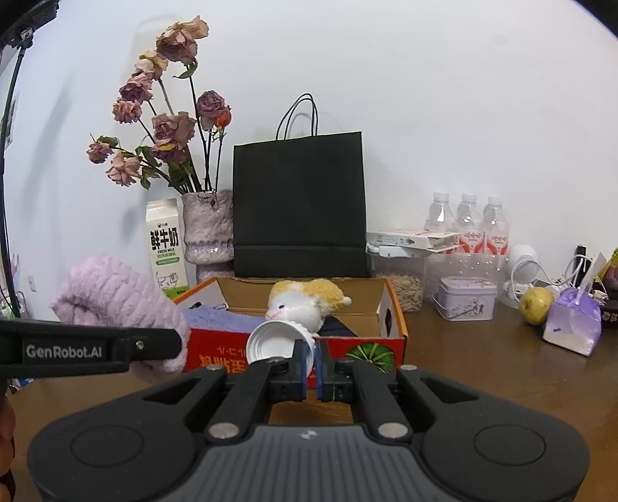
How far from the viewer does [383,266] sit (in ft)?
1.660

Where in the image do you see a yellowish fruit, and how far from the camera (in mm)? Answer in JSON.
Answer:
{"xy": [535, 305], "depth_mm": 379}

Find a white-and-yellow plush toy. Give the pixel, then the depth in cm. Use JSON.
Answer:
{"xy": [297, 305], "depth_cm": 31.7}

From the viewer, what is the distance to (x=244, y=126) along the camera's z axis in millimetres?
581

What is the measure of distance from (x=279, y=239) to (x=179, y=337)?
0.373 metres

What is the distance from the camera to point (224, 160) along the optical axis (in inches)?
24.01

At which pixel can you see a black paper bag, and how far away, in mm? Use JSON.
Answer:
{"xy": [299, 205], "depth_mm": 494}

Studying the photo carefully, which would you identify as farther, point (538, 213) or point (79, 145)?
point (79, 145)

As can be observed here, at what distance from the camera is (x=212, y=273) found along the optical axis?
56.9 centimetres

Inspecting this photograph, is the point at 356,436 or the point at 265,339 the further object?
the point at 265,339

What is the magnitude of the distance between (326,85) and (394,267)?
0.414m

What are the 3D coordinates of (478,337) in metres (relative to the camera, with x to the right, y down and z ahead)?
(0.268, 0.092, 0.391)

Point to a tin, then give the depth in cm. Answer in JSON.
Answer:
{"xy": [466, 297], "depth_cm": 44.5}

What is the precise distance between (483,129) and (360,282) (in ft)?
1.416

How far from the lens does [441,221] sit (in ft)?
1.713

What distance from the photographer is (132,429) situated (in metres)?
0.049

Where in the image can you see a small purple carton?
(574,328)

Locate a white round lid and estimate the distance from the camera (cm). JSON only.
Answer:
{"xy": [270, 344], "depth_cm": 15.5}

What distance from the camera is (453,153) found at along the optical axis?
1.649 feet

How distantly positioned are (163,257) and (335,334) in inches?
15.20

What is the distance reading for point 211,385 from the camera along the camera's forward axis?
78 mm

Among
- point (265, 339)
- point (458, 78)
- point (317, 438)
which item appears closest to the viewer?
point (317, 438)

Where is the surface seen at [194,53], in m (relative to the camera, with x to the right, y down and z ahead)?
(-0.175, -0.347, 0.312)
